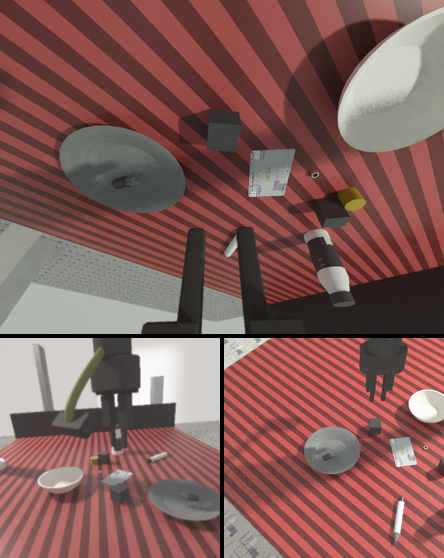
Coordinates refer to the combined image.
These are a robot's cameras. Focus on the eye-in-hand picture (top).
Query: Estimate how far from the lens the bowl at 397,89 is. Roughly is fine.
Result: About 17 cm
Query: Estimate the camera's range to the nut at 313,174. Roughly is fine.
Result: About 25 cm
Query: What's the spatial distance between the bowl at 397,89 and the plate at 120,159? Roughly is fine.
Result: About 30 cm
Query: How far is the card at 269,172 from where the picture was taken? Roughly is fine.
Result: About 25 cm
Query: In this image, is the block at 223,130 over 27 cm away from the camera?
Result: No
